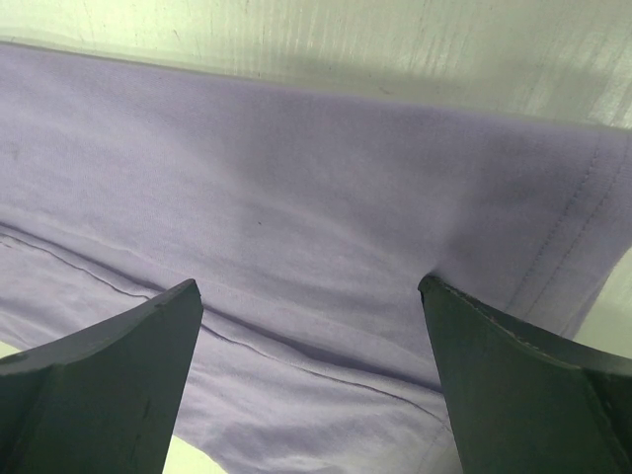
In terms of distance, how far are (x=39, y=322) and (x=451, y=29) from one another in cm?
32.2

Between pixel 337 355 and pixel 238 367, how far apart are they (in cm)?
6.7

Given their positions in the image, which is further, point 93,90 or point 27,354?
point 93,90

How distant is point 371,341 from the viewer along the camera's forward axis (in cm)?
17.4

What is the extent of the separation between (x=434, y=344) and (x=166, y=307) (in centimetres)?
9.2

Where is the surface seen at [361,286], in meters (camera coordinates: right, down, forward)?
(0.019, 0.019, 0.163)

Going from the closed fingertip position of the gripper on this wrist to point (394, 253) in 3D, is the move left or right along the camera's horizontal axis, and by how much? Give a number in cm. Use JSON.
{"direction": "right", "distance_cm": 3.2}

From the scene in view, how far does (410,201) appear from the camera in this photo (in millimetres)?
138

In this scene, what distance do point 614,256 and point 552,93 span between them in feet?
0.178

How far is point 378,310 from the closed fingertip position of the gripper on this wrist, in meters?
0.034

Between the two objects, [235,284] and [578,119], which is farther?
[235,284]

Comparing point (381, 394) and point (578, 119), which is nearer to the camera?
point (578, 119)

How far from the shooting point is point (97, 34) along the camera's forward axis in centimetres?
15.4

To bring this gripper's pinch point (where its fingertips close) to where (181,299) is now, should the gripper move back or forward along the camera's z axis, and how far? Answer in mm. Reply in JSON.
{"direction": "back", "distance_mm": 23}

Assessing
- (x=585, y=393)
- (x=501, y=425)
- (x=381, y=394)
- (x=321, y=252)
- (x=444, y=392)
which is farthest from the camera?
(x=381, y=394)

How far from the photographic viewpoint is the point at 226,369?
0.739 feet

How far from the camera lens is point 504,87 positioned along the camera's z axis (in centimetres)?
11.2

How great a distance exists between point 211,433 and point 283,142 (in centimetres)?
21.4

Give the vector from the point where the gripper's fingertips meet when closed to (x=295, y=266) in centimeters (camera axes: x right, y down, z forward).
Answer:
(-0.8, -0.7, 2.2)

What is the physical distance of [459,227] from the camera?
0.136 metres

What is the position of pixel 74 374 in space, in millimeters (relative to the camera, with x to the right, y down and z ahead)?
(-45, 25, 71)

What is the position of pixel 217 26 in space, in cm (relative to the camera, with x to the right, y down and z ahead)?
(-3.5, -7.6, 13.4)

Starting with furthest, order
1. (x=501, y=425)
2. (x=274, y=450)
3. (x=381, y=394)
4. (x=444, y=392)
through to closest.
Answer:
(x=274, y=450), (x=381, y=394), (x=444, y=392), (x=501, y=425)

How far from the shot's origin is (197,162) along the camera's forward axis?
16.5 centimetres

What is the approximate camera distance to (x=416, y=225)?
14.2 centimetres

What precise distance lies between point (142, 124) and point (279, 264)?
0.280 feet

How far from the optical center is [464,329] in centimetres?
11.0
